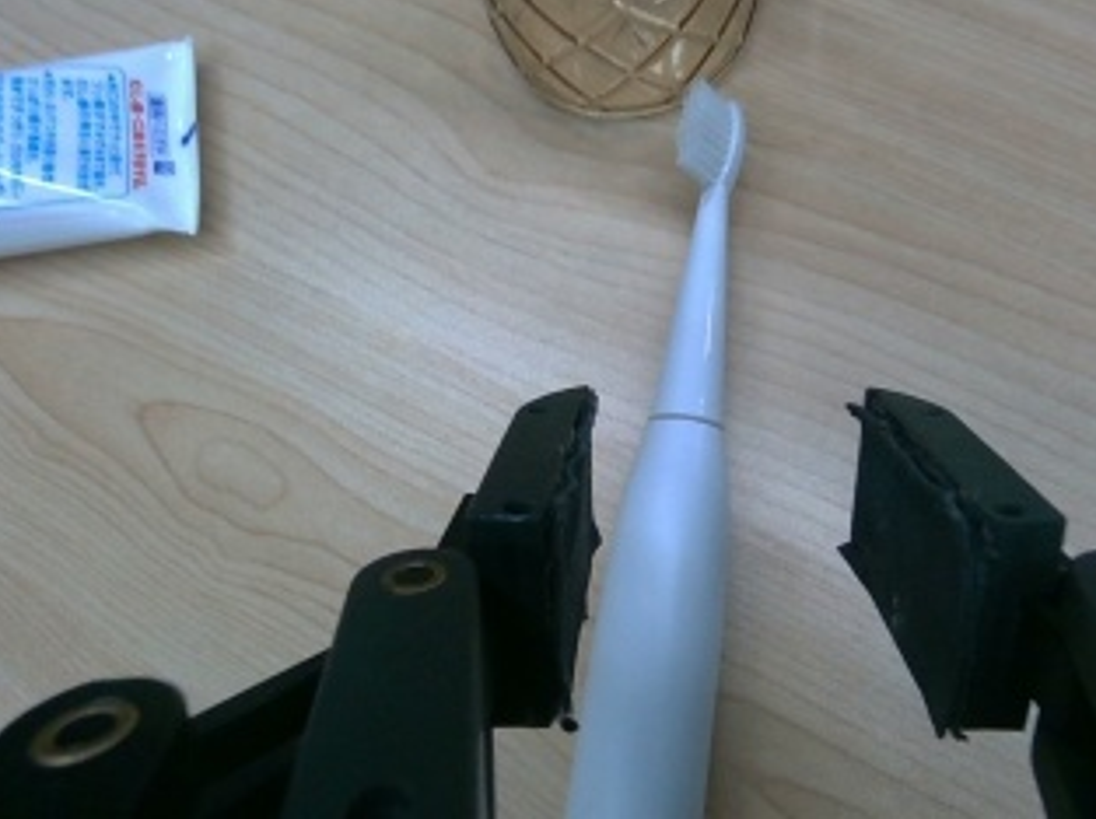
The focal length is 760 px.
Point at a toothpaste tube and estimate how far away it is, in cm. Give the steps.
Pixel: (57, 141)
Endpoints: (44, 65), (67, 246)
Span in the image = √((67 − 44)² + (246 − 65)²) = 182 px
Physical span ≈ 4.7 cm
Depth = focal length × physical span ÷ span in the image = 760 × 4.7 ÷ 182 = 19.6 cm
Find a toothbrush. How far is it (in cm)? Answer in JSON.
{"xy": [660, 628], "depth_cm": 14.2}
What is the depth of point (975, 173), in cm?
18.4
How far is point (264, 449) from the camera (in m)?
0.176
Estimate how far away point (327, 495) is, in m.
0.172
